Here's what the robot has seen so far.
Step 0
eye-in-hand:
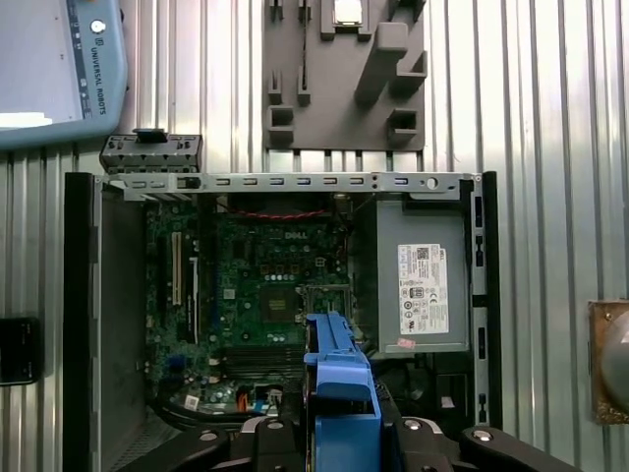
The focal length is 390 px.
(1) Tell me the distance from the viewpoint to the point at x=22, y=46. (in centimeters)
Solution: 45.6
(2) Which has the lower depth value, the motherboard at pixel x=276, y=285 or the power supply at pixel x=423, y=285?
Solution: power supply
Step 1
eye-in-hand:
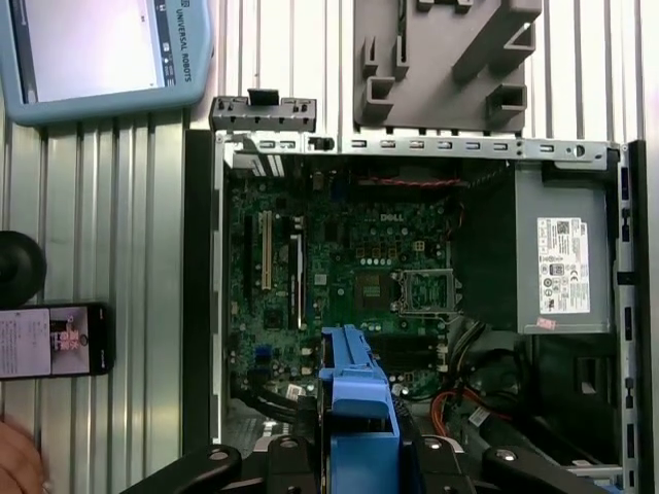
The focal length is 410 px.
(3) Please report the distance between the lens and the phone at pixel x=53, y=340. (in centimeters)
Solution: 43.9
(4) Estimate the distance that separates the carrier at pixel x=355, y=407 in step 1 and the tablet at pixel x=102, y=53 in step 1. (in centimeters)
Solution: 48.0
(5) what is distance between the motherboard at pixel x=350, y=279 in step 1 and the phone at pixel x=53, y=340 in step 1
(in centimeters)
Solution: 33.2
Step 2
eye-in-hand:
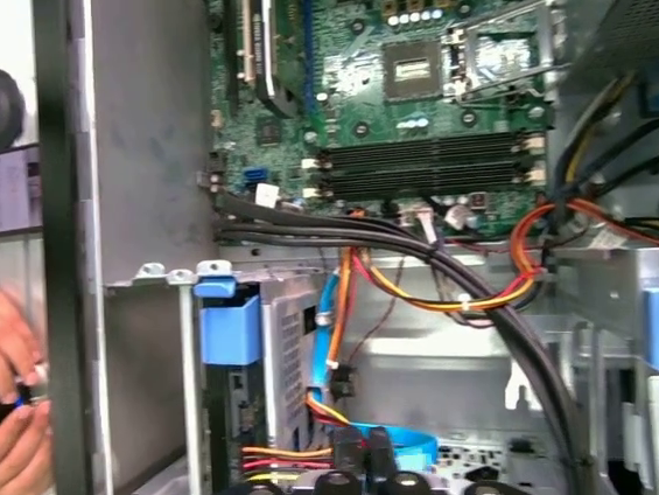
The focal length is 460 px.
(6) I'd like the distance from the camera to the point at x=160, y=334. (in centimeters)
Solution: 29.7
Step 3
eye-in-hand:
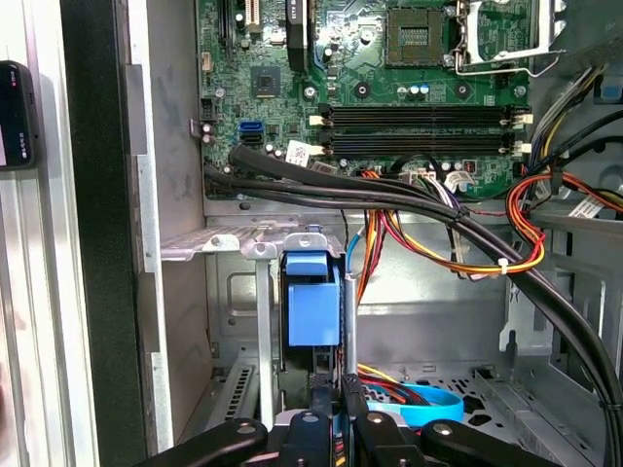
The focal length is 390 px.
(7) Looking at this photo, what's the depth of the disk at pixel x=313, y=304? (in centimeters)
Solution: 15.9
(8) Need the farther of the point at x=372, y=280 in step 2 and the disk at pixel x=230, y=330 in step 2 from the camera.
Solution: point at x=372, y=280 in step 2
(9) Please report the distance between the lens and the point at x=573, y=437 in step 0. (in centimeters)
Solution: 50.1
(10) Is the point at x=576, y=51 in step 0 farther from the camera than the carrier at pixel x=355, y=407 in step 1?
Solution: yep
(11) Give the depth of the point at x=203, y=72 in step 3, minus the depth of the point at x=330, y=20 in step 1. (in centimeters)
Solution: -20.0
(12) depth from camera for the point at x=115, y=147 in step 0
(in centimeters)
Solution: 35.8
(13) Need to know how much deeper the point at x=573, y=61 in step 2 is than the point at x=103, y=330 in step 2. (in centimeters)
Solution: 4.9
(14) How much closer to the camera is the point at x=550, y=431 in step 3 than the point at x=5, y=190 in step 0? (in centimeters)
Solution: 22.9
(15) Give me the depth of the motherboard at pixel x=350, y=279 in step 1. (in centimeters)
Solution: 45.7
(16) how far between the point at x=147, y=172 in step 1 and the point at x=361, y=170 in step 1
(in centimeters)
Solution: 27.1
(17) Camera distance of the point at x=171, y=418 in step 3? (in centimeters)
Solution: 15.6
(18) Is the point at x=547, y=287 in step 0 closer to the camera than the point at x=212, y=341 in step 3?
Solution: nope
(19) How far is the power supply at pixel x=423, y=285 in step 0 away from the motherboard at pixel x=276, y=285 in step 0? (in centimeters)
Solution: 19.4
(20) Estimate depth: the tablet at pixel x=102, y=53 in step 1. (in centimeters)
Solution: 43.6
